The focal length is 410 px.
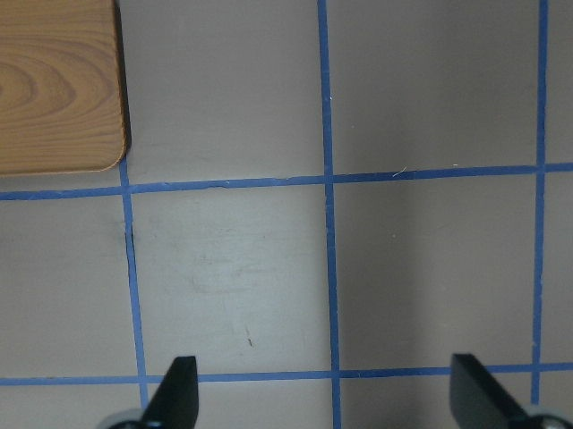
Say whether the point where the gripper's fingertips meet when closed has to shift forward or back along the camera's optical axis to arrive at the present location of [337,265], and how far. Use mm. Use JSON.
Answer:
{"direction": "forward", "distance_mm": 332}

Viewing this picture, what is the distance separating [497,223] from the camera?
480 millimetres

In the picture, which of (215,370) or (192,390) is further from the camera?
(215,370)

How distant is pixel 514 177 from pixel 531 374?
0.786 ft

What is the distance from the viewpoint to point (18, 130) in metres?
0.486

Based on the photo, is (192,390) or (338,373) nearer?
(192,390)

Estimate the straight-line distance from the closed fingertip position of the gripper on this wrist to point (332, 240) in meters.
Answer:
0.333

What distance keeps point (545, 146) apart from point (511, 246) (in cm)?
12.0

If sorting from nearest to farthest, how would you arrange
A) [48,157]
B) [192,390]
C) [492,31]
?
1. [192,390]
2. [492,31]
3. [48,157]

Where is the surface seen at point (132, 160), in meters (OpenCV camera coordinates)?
(-0.186, -0.063, 0.488)

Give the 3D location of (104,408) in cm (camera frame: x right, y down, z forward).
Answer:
(-23.6, 24.8, 52.4)

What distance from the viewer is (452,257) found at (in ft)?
1.595

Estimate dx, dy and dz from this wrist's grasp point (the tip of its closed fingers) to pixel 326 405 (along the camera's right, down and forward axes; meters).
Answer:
(0.033, 0.179, 0.352)

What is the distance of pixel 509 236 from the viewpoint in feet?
1.577

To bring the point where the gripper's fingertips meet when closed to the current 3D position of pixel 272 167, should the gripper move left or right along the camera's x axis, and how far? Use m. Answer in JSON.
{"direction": "left", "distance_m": 0.033}

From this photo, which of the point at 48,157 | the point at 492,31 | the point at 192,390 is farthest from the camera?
the point at 48,157

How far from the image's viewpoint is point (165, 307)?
506mm

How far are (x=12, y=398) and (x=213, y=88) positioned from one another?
1.541 ft

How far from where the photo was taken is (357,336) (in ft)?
1.645

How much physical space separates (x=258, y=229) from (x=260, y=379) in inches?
7.40

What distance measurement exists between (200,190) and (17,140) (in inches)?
8.83

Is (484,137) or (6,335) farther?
(6,335)

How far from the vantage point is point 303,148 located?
1.572 ft

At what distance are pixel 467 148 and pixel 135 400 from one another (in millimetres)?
507

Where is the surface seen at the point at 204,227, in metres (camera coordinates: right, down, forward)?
(-0.102, 0.016, 0.494)

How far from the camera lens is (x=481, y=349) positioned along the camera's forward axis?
19.57 inches

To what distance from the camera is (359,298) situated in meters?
0.496
